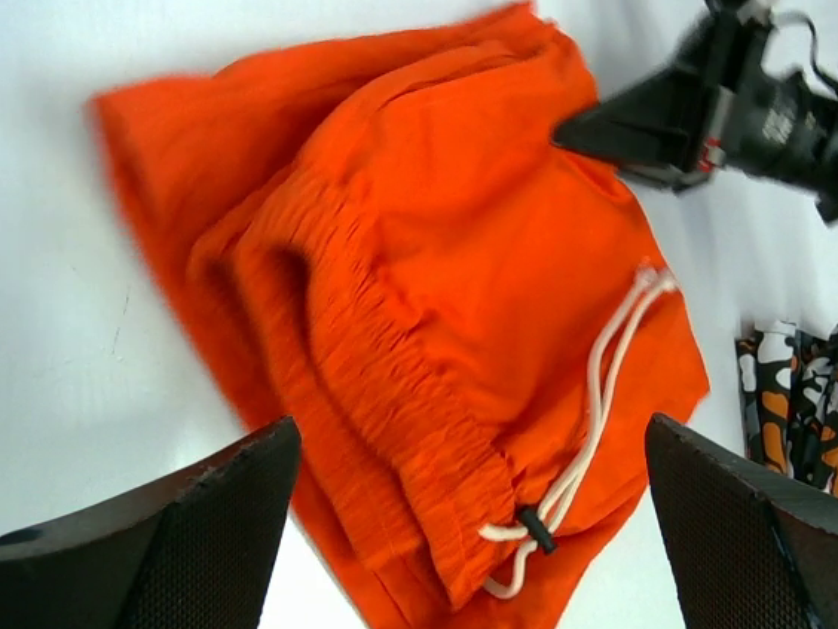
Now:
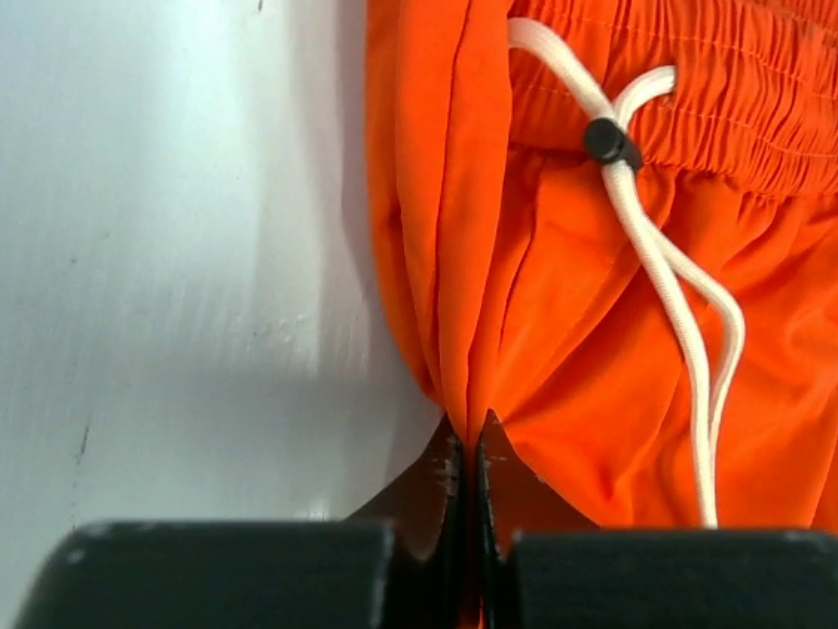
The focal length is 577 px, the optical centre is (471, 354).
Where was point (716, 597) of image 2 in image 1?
on the gripper
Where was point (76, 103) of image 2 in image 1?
out of view
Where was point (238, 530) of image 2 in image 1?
on the gripper
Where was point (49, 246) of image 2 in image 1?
out of view
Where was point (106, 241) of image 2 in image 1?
out of view
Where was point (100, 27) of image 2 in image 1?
out of view
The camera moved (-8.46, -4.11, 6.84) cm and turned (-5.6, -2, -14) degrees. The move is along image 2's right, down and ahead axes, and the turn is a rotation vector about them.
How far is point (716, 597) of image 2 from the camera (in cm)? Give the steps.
Same point in image 1: it moves with the camera, so can't triangulate
Estimated depth ≈ 3.0 cm
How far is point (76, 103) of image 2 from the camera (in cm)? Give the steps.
Same point in image 1: out of view, so can't triangulate
Estimated depth ≈ 10.4 cm
